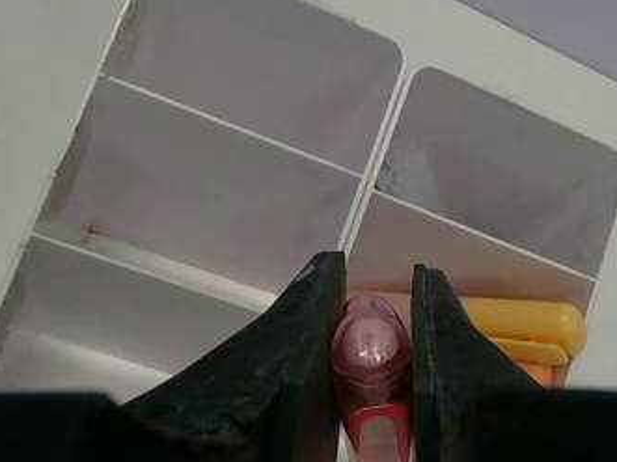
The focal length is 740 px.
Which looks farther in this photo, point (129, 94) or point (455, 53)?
point (455, 53)

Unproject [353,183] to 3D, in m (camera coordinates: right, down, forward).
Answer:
(0.016, -0.017, 0.256)

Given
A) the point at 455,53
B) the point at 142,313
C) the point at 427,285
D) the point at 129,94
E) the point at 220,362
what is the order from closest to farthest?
1. the point at 220,362
2. the point at 427,285
3. the point at 129,94
4. the point at 142,313
5. the point at 455,53

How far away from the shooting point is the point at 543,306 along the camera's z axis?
0.25 m

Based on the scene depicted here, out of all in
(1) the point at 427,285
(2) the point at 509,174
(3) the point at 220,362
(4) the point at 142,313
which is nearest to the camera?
(3) the point at 220,362

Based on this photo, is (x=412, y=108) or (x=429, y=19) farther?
(x=429, y=19)

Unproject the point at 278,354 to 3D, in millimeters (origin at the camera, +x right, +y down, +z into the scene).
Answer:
(-4, 16, 97)

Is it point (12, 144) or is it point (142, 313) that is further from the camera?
point (12, 144)

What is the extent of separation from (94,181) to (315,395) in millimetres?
210

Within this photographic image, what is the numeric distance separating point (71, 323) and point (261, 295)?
8.8 cm

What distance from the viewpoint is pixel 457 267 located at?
27.5cm

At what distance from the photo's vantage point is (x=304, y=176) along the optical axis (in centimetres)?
25.9

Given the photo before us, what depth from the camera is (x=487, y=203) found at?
1.029 feet

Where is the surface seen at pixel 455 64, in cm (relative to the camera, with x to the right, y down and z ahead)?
(9.5, -10.7, 46.0)

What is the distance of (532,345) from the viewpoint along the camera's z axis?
0.25 m

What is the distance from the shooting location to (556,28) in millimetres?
481

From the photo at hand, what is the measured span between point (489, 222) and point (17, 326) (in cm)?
19.3

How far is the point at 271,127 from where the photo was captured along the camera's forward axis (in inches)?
12.27

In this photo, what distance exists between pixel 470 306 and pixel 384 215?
0.05 metres

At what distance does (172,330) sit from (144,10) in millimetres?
114

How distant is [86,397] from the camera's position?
4.2cm

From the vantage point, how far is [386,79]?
0.870 ft
